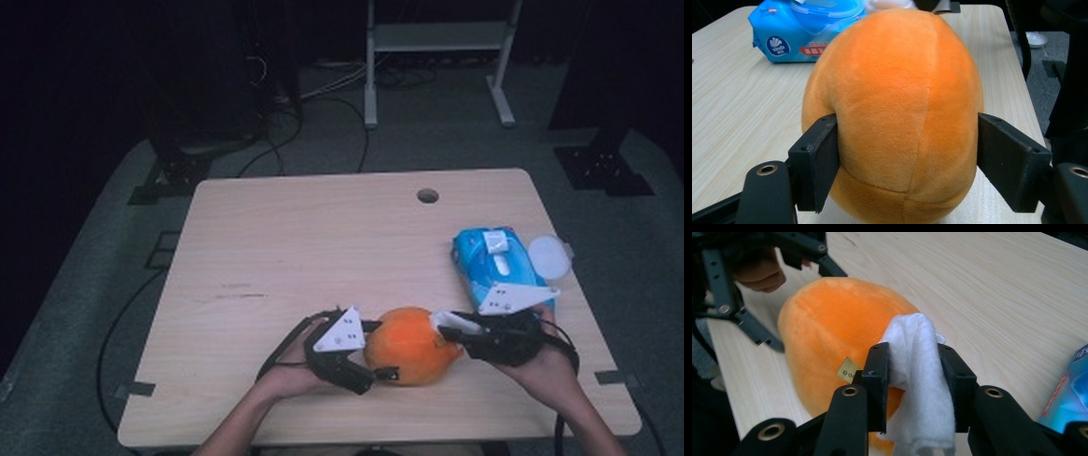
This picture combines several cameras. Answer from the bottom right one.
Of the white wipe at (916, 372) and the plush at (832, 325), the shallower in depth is the white wipe.
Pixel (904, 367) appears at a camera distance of 9cm.
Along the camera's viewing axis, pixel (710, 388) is 31cm out.
